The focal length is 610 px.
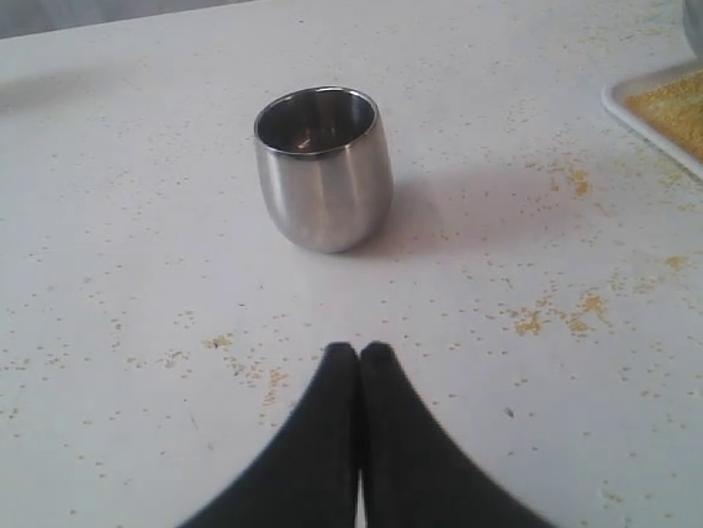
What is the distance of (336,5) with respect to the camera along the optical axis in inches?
24.59

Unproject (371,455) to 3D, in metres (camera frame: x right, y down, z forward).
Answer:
(0.003, 0.026, 0.085)

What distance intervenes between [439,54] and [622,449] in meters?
0.367

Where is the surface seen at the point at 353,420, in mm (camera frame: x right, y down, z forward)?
(0, 23, 90)

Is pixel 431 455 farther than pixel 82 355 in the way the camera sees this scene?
No

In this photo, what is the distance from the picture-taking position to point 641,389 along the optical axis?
0.271m

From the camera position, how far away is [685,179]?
364 millimetres

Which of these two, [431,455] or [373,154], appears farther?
[373,154]

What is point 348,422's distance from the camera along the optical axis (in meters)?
0.089

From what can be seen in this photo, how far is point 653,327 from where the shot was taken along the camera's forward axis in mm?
293

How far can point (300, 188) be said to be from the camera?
31.4 centimetres

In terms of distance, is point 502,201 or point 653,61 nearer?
point 502,201

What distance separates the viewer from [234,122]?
18.53 inches

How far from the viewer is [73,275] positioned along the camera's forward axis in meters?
0.366

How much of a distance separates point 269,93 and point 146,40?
0.200 m

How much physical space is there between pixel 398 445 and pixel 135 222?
1.148ft

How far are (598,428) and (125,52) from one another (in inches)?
21.40
